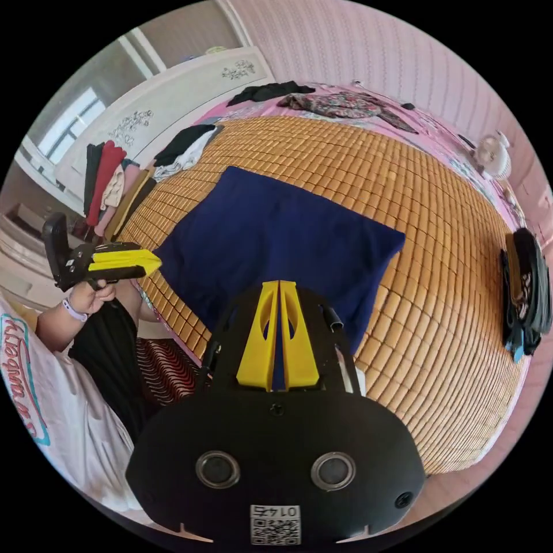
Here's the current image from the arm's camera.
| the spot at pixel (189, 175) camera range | 408 millimeters |
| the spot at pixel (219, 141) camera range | 449 millimeters |
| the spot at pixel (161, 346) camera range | 372 millimeters |
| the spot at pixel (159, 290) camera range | 297 millimeters |
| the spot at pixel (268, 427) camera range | 39 millimeters |
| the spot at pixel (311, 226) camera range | 260 millimeters |
